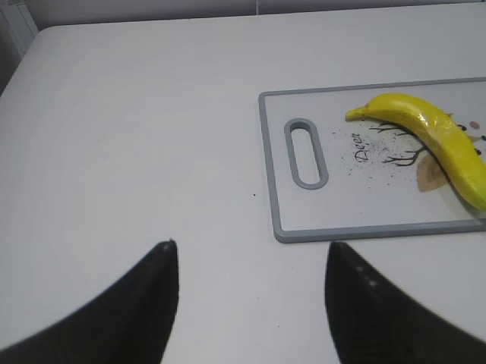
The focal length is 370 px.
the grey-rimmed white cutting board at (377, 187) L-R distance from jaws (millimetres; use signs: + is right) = +136
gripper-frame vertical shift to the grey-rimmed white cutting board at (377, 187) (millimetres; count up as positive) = -84
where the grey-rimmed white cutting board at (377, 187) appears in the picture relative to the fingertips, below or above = above
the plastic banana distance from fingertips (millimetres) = 376
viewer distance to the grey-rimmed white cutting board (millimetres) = 398
